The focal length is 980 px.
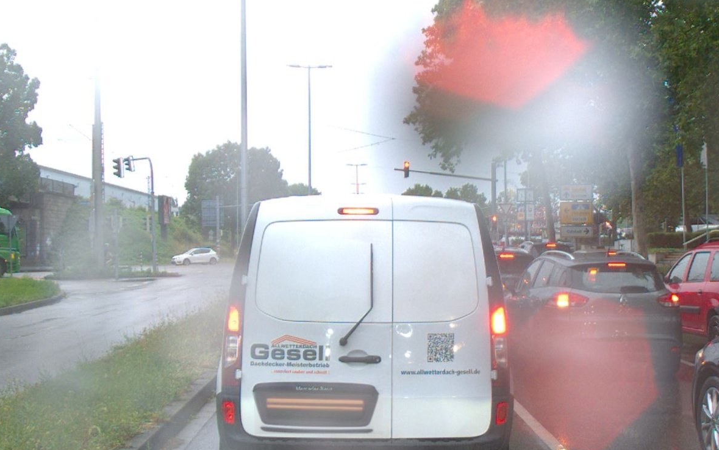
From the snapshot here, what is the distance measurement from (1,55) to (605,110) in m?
20.3

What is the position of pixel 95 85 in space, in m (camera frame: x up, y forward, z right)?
(7.05, 52.89, -14.04)

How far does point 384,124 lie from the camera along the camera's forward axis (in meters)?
5.52

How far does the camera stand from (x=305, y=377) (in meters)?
5.47

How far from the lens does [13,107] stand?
3177 cm

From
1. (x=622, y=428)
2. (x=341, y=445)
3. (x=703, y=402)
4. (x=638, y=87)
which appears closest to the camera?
(x=341, y=445)

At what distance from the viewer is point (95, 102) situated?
52.8 meters

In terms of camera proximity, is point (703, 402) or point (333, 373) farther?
point (703, 402)

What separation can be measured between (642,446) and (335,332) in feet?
22.8

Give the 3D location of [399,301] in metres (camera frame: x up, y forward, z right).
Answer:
(-0.40, 5.48, 0.22)

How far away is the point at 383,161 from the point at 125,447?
2.59 m

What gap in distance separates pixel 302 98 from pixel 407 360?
1.50m

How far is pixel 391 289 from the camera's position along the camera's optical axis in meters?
5.49

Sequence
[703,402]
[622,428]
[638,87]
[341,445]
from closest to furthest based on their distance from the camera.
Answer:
[341,445], [703,402], [622,428], [638,87]

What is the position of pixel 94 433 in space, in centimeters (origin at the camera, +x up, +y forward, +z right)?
(-141, 701, -188)

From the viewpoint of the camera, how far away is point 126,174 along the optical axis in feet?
200

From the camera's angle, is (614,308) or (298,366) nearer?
(298,366)

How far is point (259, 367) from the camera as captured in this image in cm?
551

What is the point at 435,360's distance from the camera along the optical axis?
5.45m

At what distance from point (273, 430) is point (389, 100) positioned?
1874 mm

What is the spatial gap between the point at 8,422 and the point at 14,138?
26190mm

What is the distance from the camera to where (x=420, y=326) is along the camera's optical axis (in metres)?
5.47

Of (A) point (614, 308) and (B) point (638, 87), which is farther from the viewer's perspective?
(B) point (638, 87)
